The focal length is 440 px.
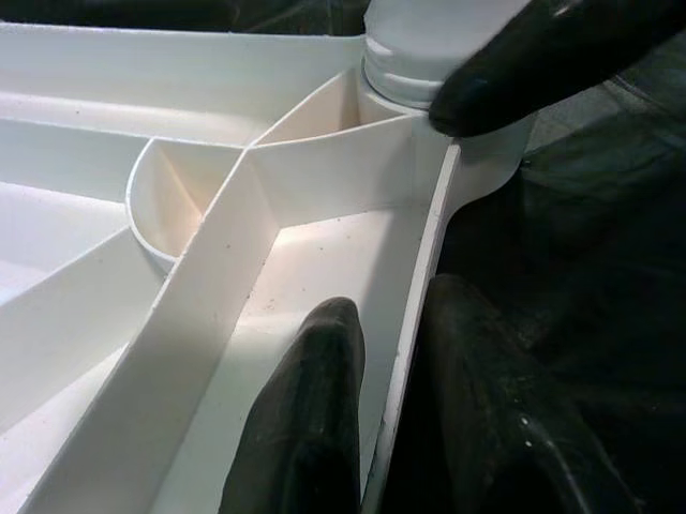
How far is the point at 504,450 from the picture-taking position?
5.6 cm

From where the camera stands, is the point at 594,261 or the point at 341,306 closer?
the point at 341,306

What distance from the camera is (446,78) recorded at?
0.351ft

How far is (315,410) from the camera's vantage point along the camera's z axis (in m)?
0.062

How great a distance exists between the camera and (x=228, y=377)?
0.406 ft

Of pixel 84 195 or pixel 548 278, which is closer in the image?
pixel 548 278

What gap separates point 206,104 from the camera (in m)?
0.203

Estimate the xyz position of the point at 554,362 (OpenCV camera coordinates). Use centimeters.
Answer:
(5.2, 2.6, 11.0)

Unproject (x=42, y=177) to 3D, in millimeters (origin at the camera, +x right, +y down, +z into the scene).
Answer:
(-126, -34, 181)

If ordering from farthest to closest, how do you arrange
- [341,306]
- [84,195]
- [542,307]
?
[84,195] > [542,307] > [341,306]

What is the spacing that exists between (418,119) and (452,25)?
0.024 m

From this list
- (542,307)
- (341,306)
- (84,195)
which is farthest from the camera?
(84,195)

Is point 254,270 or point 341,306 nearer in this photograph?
point 341,306

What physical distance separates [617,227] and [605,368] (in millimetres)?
50

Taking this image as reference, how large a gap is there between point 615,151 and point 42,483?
0.184 meters

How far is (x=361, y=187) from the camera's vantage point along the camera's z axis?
14.3 centimetres

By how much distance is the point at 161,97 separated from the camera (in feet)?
0.690

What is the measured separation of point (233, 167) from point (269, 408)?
86mm

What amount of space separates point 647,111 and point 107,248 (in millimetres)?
192

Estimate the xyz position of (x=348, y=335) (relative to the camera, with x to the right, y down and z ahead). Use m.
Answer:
(0.001, 0.014, 0.078)

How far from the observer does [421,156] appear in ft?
0.424

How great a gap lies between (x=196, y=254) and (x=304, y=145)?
45 millimetres

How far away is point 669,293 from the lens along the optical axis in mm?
119
